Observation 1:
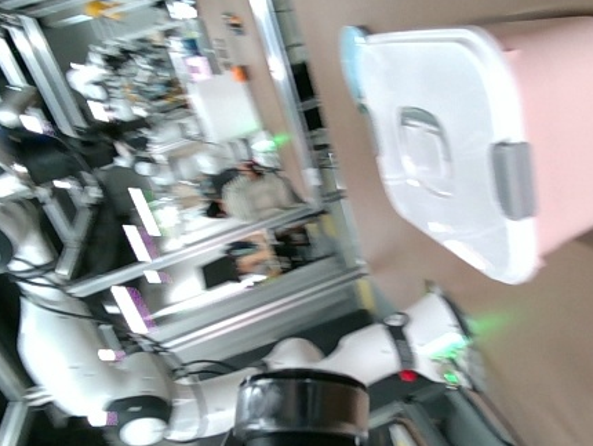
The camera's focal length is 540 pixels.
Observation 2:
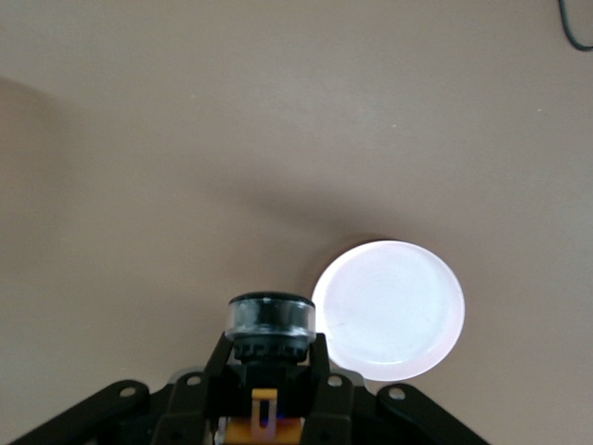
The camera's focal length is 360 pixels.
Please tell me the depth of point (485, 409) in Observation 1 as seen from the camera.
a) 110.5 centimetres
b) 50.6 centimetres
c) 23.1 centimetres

a

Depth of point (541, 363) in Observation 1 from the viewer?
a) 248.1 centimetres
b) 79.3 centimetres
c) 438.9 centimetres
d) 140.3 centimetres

b

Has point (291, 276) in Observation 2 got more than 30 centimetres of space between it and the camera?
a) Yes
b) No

a

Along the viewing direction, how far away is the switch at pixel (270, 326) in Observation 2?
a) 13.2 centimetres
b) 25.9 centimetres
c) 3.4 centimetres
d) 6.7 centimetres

a

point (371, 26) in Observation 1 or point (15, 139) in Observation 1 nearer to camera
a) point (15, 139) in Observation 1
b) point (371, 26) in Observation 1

a

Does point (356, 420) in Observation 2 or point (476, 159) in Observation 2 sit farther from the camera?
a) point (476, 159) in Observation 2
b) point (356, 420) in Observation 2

a

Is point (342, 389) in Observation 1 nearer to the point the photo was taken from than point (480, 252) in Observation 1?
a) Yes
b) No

a

